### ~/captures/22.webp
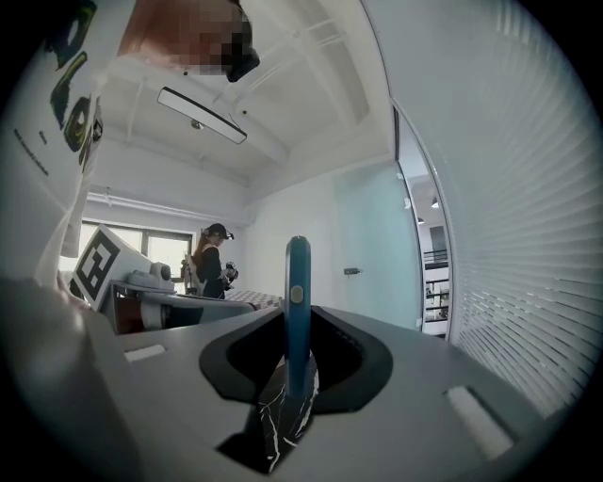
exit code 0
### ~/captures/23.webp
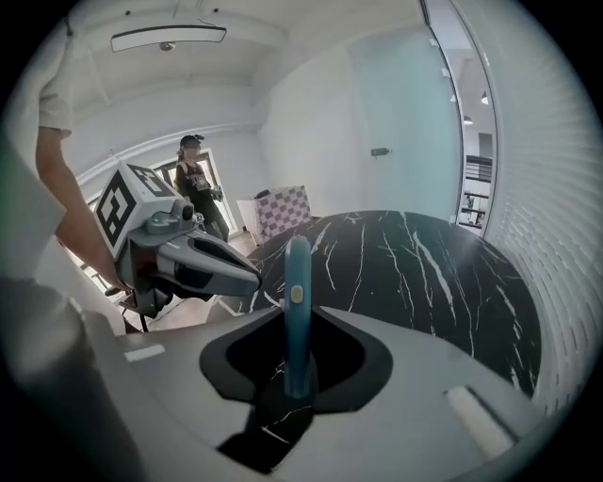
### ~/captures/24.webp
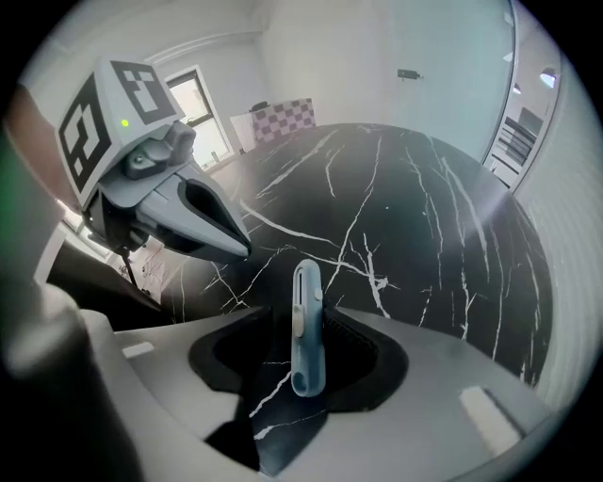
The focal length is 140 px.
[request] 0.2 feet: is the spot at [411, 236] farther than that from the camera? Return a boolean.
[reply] True
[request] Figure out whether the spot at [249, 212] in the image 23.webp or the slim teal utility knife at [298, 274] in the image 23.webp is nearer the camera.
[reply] slim teal utility knife at [298, 274] in the image 23.webp
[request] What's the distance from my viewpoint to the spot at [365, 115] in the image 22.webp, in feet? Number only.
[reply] 6.2
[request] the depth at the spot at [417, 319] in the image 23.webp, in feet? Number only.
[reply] 0.6
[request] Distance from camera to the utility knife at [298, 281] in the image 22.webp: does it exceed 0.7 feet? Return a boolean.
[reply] False
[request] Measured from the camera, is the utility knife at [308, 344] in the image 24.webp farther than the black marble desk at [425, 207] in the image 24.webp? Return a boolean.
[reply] False
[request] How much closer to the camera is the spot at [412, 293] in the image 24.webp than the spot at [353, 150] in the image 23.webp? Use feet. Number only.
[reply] 4.5
